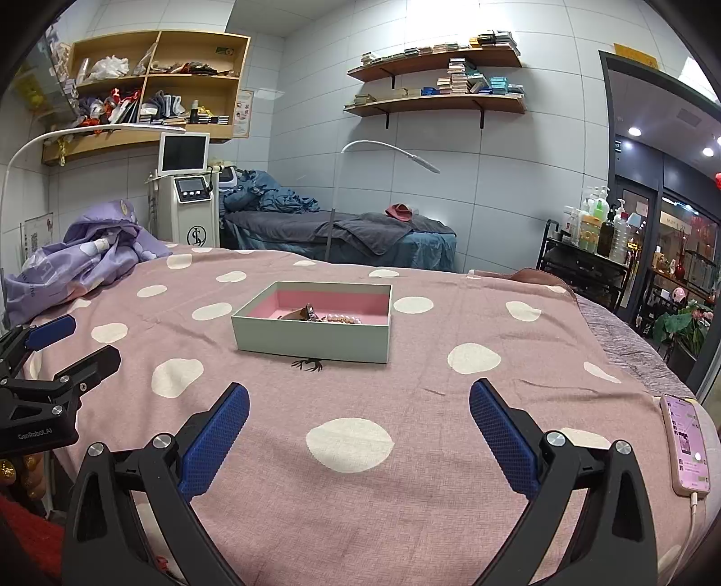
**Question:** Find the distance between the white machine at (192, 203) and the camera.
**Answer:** Roughly 51.2 inches

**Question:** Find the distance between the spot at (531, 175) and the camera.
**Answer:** Roughly 43.5 inches

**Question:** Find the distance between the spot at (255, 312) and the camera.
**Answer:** Roughly 15.2 inches

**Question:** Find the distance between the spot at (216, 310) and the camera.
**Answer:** Roughly 16.4 inches

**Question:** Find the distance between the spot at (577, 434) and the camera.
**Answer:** Roughly 6.8 inches

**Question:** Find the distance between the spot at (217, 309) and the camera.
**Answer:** Roughly 16.7 inches

